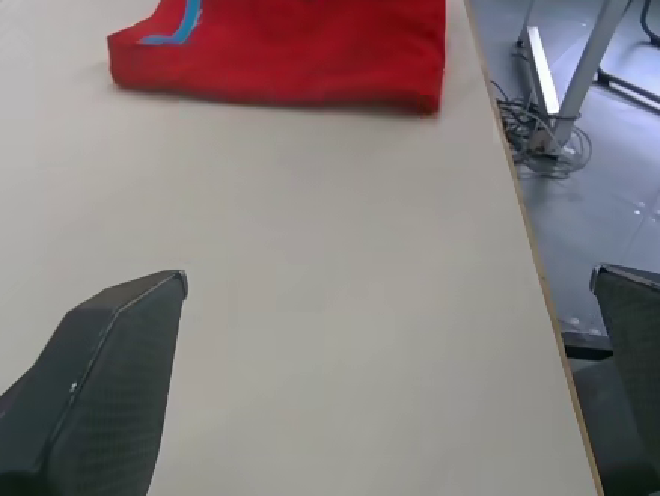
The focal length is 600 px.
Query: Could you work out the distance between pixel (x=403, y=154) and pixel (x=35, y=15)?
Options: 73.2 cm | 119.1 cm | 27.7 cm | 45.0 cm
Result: 27.7 cm
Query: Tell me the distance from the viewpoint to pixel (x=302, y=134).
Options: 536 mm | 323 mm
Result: 323 mm
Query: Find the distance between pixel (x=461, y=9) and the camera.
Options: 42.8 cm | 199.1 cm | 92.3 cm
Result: 42.8 cm
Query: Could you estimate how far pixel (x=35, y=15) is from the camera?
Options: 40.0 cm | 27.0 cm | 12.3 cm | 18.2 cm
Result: 40.0 cm
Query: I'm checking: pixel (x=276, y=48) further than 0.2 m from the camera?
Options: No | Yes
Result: Yes
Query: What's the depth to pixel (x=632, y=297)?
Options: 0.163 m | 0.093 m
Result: 0.093 m
